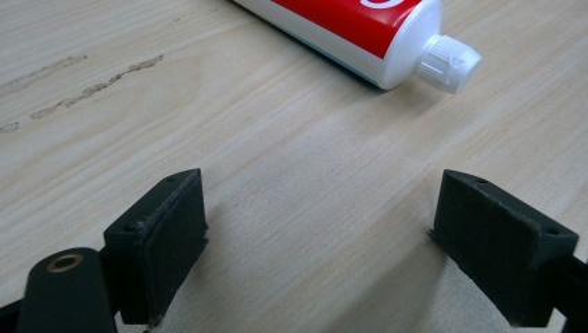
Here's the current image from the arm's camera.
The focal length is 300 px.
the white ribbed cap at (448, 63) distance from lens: 11 centimetres
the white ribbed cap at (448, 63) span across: 2 centimetres
